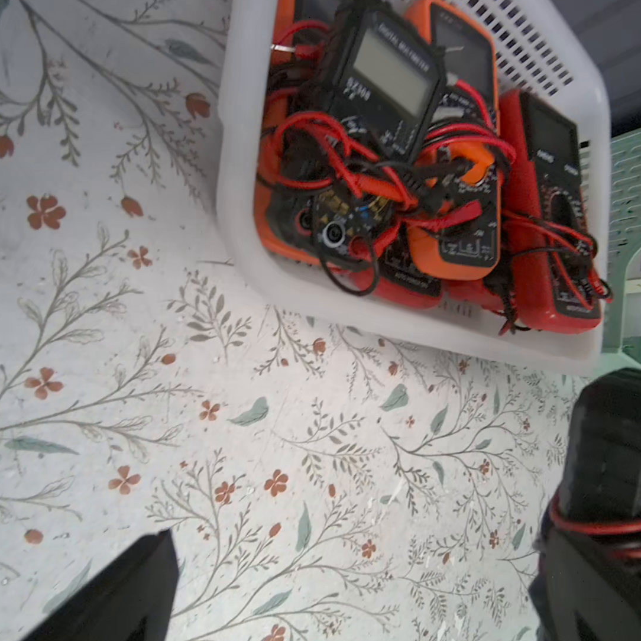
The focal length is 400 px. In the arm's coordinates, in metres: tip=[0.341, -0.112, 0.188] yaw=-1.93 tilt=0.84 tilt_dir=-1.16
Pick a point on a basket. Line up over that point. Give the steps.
Basket: at (543, 60)
Spot straight below the gripper: (167, 442)
Error right in the picture: about 0.267 m
Error up in the picture: about 0.284 m
Picture right, in the arm's axes = (cos(yaw), sin(yaw)) = (cos(-1.93), sin(-1.93)) = (-0.352, -0.936)
Picture up, in the arm's axes = (-sin(yaw), cos(yaw)) = (0.936, -0.352)
Move = error right * picture right + error up * picture up = 0.267 * (-0.352, -0.936) + 0.284 * (0.936, -0.352) = (0.172, -0.350) m
Goal = tip + move = (0.341, -0.112) + (0.172, -0.350) = (0.513, -0.462) m
Distance to move = sqrt(0.172^2 + (-0.350)^2) = 0.390 m
Already lined up (within 0.02 m)? 0.390 >= 0.02, so no
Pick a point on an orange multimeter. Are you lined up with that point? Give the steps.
Orange multimeter: at (457, 252)
Spot straight below the gripper: (167, 442)
Error right in the picture: about 0.157 m
Error up in the picture: about 0.111 m
Picture right, in the arm's axes = (cos(yaw), sin(yaw)) = (cos(-1.93), sin(-1.93)) = (-0.352, -0.936)
Picture up, in the arm's axes = (-sin(yaw), cos(yaw)) = (0.936, -0.352)
Move = error right * picture right + error up * picture up = 0.157 * (-0.352, -0.936) + 0.111 * (0.936, -0.352) = (0.049, -0.186) m
Goal = tip + move = (0.341, -0.112) + (0.049, -0.186) = (0.390, -0.298) m
Distance to move = sqrt(0.049^2 + (-0.186)^2) = 0.192 m
Lined up (within 0.02 m)? 0.192 >= 0.02, so no
